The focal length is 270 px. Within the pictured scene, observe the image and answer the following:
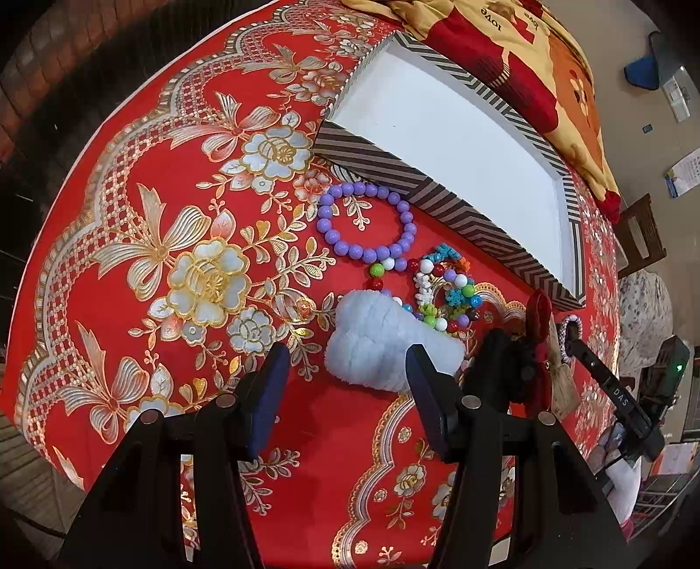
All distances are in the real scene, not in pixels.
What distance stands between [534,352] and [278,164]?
0.24m

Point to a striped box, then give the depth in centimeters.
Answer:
[390,162], 15.8 centimeters

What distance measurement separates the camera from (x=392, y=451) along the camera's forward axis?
6.35 inches

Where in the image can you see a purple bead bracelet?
[326,228]

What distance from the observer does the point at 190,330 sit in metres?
0.14

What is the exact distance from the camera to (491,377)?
0.17 m

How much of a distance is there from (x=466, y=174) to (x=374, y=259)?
0.15 m

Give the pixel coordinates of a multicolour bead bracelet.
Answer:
(455,293)

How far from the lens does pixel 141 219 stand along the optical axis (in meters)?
0.13

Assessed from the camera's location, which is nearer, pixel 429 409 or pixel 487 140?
pixel 429 409

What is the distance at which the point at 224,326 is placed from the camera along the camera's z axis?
0.14 meters

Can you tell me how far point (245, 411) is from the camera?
0.241ft

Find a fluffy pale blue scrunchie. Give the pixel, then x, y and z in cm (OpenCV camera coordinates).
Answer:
(376, 346), at (1.5, 2.9, 12.9)

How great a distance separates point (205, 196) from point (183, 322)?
81mm

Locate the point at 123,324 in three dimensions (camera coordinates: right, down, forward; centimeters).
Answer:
(-13.6, 2.3, 12.2)

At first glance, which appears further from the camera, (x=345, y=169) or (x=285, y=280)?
(x=345, y=169)

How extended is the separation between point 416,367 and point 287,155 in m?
0.16

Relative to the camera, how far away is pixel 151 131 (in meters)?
0.14

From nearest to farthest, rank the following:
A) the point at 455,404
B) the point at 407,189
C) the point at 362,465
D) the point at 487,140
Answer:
the point at 455,404 < the point at 362,465 < the point at 407,189 < the point at 487,140

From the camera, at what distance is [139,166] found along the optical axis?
0.14 m

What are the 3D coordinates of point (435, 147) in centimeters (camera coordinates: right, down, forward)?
(8.4, -13.1, 22.0)
